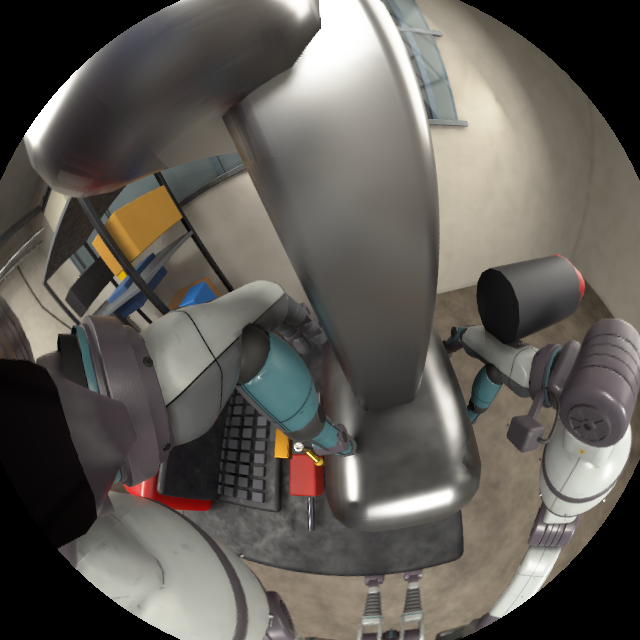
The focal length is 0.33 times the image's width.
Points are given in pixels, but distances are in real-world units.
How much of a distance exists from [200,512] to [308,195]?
43.23 inches

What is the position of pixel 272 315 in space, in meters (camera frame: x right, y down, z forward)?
(-0.029, -0.003, 0.125)

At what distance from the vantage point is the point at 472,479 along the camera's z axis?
0.366ft

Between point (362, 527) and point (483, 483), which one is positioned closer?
point (362, 527)

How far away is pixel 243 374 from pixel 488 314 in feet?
0.881

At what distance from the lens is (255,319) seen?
0.343 feet

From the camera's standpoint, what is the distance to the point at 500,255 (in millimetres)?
1740

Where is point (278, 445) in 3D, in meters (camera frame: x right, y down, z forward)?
(-0.074, 0.225, 0.326)

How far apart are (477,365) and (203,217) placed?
109.23 inches

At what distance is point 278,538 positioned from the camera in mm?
428

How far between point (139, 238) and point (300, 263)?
119.3 centimetres

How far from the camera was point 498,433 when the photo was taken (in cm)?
106.5

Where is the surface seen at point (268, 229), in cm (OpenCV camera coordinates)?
(-43.8, -76.9, 163.8)

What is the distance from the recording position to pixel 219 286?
2.056 meters

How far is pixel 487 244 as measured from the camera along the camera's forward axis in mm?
1664

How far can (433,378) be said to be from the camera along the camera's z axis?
0.184 meters

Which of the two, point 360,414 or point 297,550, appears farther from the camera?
point 297,550

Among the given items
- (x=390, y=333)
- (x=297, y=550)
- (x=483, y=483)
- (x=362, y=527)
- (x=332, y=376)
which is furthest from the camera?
(x=483, y=483)

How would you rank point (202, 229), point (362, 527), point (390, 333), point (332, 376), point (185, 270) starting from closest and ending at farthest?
point (390, 333)
point (362, 527)
point (332, 376)
point (202, 229)
point (185, 270)

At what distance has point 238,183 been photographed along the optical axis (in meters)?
1.315

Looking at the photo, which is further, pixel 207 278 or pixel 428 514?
pixel 207 278

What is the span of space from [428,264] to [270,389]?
0.285 ft

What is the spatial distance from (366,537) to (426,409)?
62.1 cm
